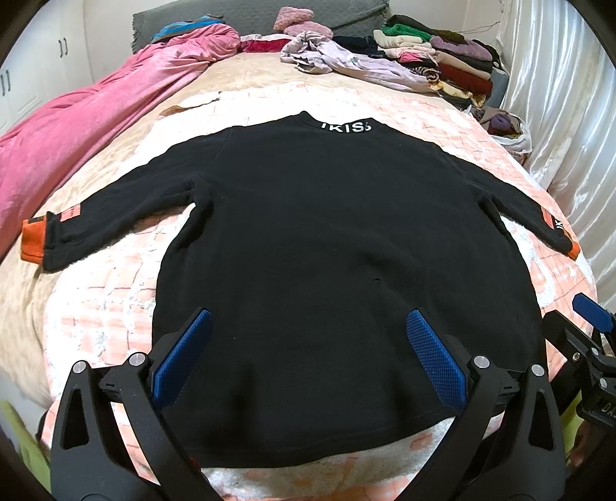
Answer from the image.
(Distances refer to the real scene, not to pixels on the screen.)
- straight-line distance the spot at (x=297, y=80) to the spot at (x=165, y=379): 81.8 centimetres
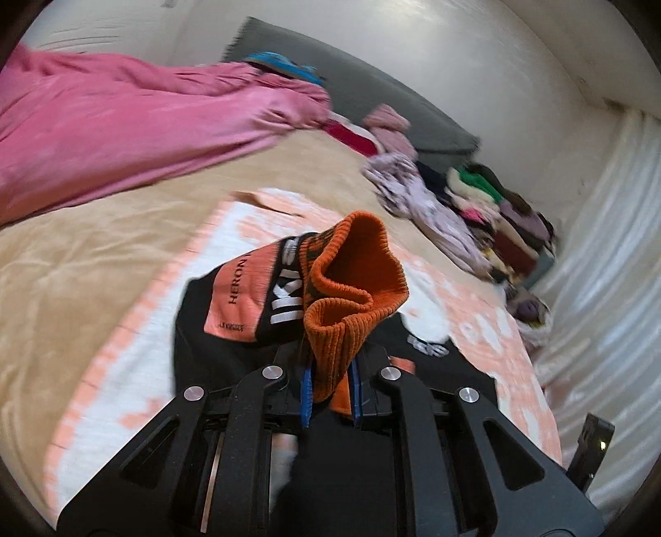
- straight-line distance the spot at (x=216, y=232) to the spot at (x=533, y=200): 278.1 centimetres
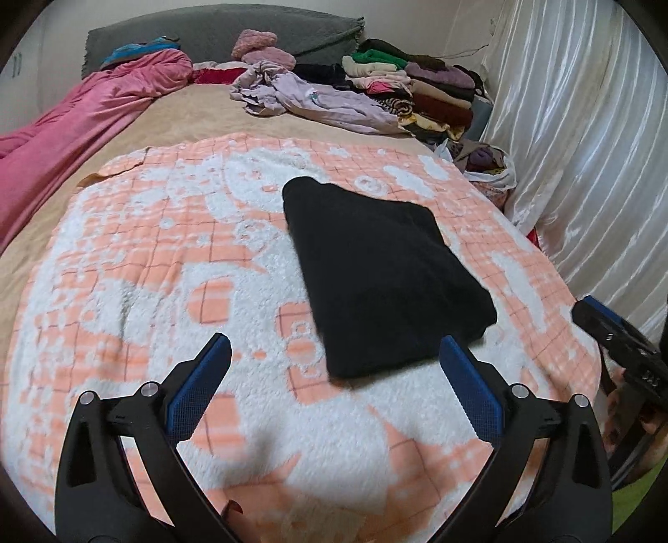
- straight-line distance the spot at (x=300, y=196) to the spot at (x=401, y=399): 24.6 centimetres
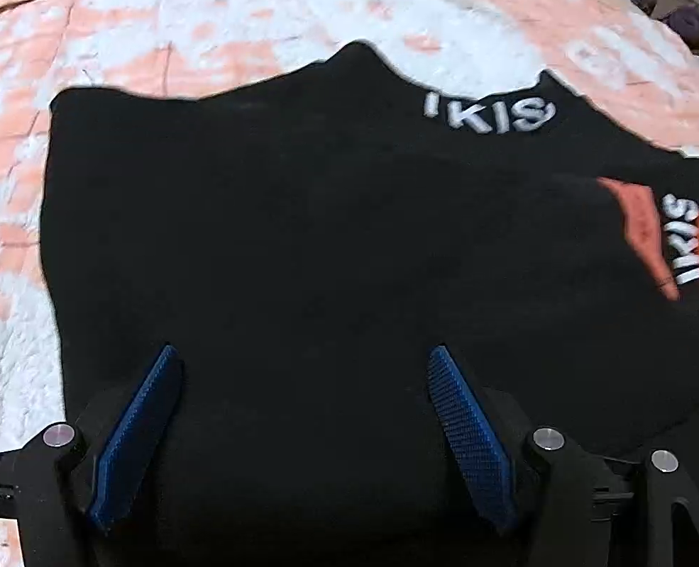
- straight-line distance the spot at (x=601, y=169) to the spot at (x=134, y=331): 23.7 centimetres
